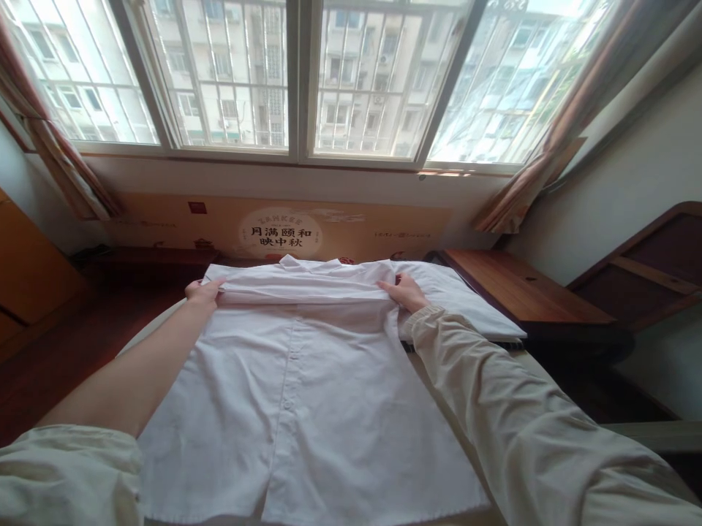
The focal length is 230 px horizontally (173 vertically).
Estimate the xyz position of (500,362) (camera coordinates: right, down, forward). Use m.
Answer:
(0.186, 0.168, 0.327)

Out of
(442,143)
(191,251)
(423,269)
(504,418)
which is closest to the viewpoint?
(504,418)

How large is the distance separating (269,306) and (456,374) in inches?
15.19

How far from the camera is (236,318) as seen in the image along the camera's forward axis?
48.6 cm

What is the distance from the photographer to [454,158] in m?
1.368

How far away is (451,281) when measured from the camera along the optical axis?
65.9 cm

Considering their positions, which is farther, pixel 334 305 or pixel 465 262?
pixel 465 262

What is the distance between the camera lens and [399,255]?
1.724 m

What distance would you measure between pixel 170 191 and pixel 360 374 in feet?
5.006

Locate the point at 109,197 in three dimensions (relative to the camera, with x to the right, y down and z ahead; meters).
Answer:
(-1.348, -0.487, 1.106)

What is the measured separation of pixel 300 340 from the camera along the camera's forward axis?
18.00 inches

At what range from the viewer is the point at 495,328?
1.638 ft

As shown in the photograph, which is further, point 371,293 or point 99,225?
point 99,225

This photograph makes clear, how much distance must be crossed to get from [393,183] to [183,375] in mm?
1475

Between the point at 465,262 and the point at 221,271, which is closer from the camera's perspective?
the point at 221,271

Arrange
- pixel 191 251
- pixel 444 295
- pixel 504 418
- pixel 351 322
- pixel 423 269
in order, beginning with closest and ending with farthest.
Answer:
pixel 504 418, pixel 351 322, pixel 444 295, pixel 423 269, pixel 191 251

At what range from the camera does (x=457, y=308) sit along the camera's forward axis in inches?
20.92

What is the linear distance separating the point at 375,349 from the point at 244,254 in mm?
1435

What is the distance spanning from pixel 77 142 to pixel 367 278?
1710mm

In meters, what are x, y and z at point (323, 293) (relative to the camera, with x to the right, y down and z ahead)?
(-0.067, 0.098, 0.543)

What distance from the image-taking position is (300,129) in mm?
1125

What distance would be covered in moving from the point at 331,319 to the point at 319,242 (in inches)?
42.82

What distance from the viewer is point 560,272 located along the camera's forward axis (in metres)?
1.401
